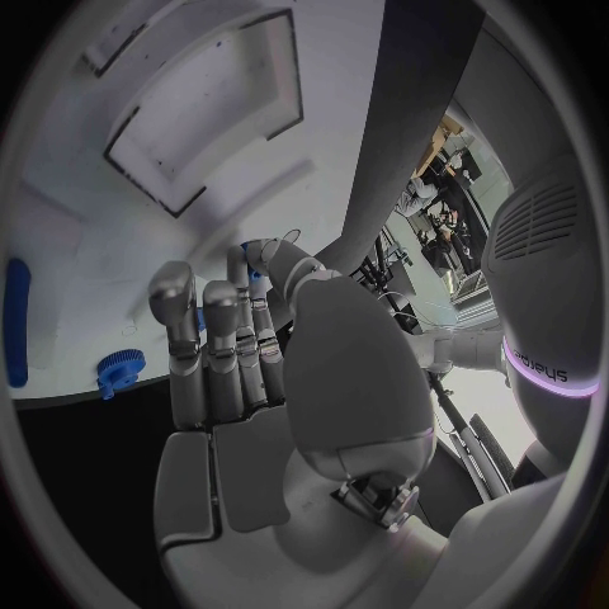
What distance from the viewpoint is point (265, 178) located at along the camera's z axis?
96 mm

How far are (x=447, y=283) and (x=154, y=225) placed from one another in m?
3.790

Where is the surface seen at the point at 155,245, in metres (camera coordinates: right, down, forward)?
(-0.088, -0.029, 0.079)

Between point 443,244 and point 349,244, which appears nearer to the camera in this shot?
point 349,244

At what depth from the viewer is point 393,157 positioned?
0.160 metres

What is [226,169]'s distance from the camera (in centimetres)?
6.2

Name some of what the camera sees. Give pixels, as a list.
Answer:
- board (76, 246)
- blue gear (121, 371)

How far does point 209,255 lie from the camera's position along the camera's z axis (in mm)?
114

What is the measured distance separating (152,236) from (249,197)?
6.4cm

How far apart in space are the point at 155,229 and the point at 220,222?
1.69 inches

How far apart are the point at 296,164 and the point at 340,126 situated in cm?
3.9

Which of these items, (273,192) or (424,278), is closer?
(273,192)

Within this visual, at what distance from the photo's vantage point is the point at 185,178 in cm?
5.2

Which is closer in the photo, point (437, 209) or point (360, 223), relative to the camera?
point (360, 223)

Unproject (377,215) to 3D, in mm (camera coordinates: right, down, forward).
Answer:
(150, -140, 296)

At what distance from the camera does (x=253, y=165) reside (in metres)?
0.083

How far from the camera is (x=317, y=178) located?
123 millimetres

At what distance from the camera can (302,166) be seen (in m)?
0.105
